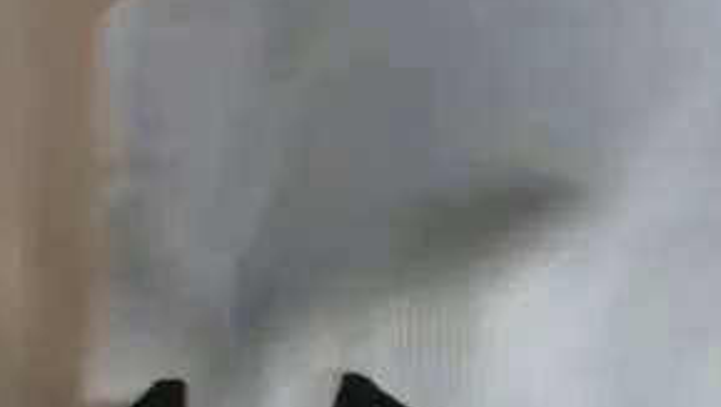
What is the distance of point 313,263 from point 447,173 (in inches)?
1.44

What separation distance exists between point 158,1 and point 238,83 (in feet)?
0.08

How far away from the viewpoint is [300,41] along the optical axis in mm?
173

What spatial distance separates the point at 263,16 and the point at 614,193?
8.1 cm

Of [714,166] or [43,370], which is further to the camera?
[43,370]

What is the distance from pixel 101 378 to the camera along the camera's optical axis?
207 mm

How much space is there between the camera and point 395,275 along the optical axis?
19.0 centimetres

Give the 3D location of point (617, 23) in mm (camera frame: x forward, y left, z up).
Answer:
(169, -47, 33)

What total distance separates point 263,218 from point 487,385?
0.07 meters

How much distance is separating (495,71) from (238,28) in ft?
0.17

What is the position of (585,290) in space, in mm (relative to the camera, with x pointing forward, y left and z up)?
(188, -47, -20)

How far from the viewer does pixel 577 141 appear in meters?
0.18

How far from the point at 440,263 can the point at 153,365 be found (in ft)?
0.26

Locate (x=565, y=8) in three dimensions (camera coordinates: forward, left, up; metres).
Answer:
(0.168, -0.037, 0.036)

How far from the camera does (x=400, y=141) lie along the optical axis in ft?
0.59

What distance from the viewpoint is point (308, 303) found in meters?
0.19

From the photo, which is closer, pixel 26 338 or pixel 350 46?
pixel 350 46

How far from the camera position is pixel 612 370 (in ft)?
0.64

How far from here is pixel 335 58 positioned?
174mm

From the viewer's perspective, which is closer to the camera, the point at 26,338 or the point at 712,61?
the point at 712,61

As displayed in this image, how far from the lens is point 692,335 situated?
7.51 inches
